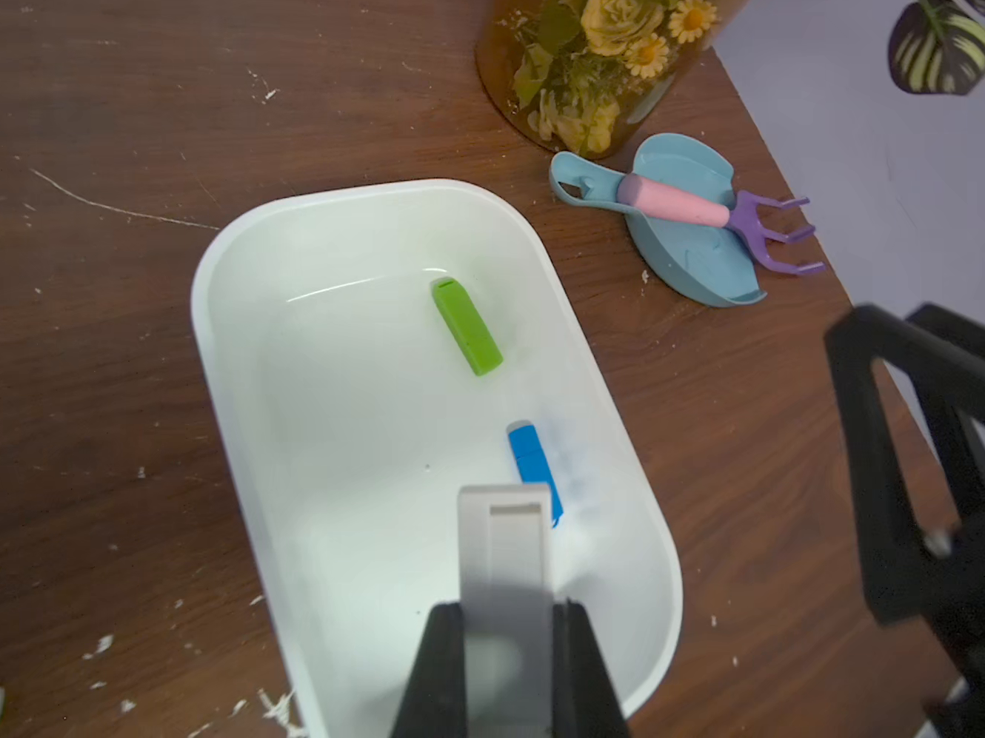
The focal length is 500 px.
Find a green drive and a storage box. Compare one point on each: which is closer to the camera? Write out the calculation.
Green drive: at (466, 326), depth ≈ 29.3 cm
Storage box: at (360, 465), depth ≈ 25.2 cm
Compare the depths: 25.2 < 29.3
Closer to the camera: storage box
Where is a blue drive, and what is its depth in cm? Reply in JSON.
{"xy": [533, 465], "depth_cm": 28.3}
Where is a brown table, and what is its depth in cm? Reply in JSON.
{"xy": [36, 158], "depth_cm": 24.9}
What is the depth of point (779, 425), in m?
0.386
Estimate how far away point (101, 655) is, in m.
0.196
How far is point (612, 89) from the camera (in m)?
0.347
